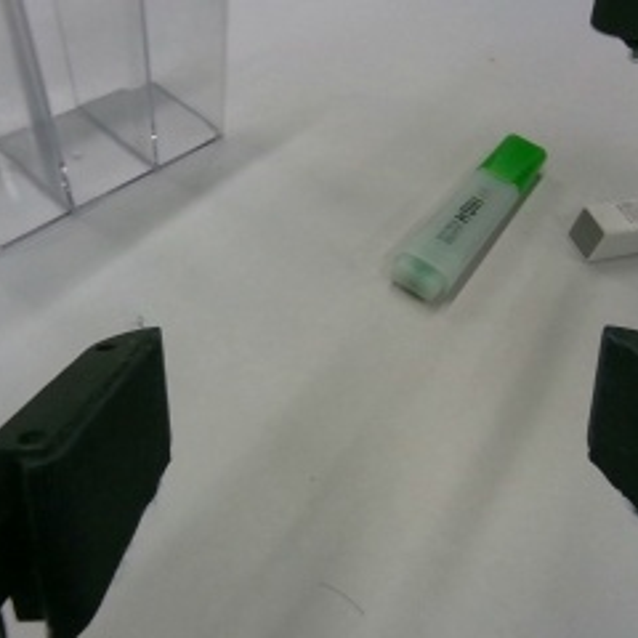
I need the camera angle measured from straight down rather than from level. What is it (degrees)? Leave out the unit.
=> 38
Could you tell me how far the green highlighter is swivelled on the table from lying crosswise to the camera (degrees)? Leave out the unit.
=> 54
